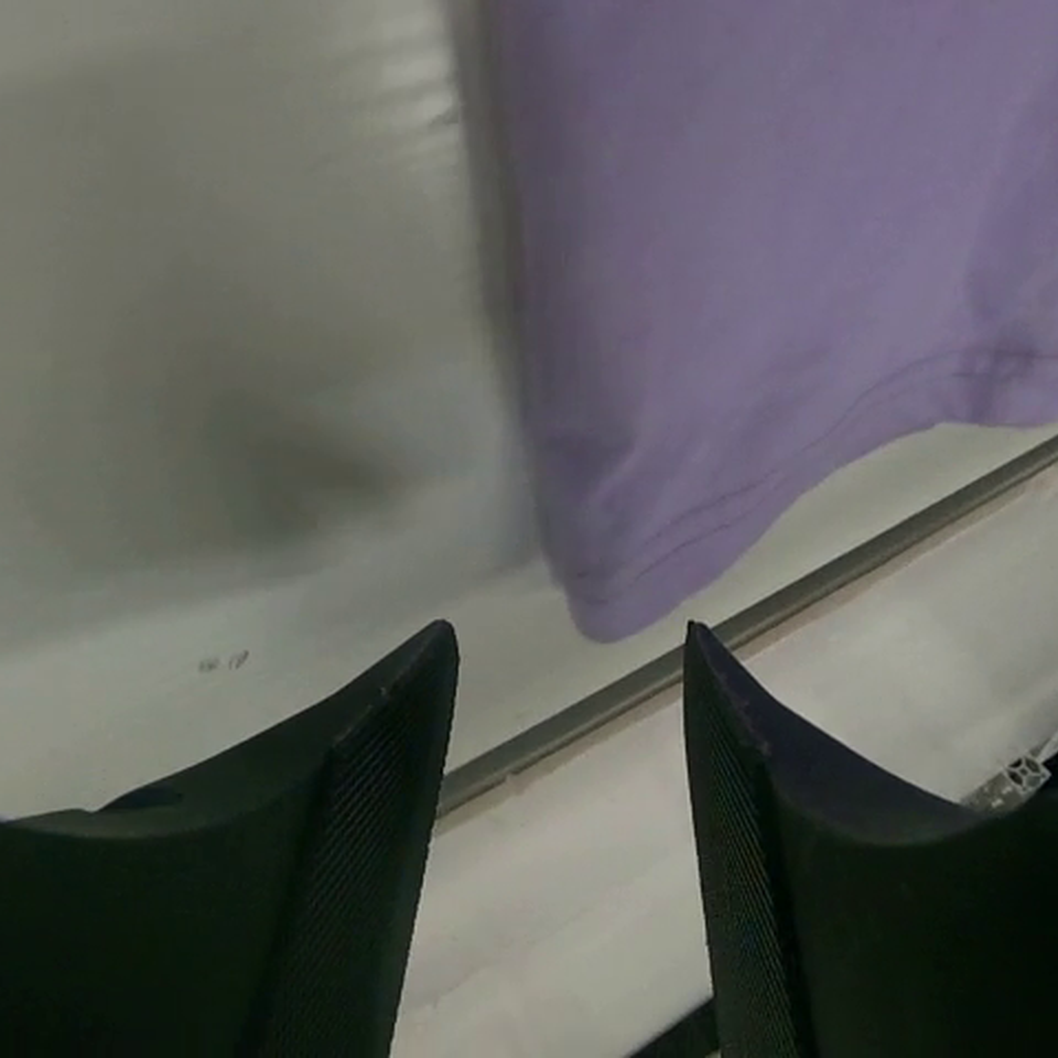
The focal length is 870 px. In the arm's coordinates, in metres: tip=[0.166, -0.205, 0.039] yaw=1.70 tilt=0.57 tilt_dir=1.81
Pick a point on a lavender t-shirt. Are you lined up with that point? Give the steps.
Lavender t-shirt: at (827, 230)
Going straight down, the gripper lands at: (479, 520)
Gap right in the picture ≈ 0.076 m
Gap up in the picture ≈ 0.041 m
Picture right, in the arm's axes = (cos(yaw), sin(yaw)) = (cos(1.70), sin(1.70)) = (-0.129, 0.992)
Picture up, in the arm's axes = (-sin(yaw), cos(yaw)) = (-0.992, -0.129)
Move = gap right × picture right + gap up × picture up = 0.076 × (-0.129, 0.992) + 0.041 × (-0.992, -0.129) = (-0.050, 0.070) m
Goal = tip + move = (0.166, -0.205) + (-0.050, 0.070) = (0.116, -0.135) m
Length of the move = √((-0.050)² + 0.070²) = 0.086 m
Lined up (within 0.02 m)? 0.086 ≥ 0.02, so no
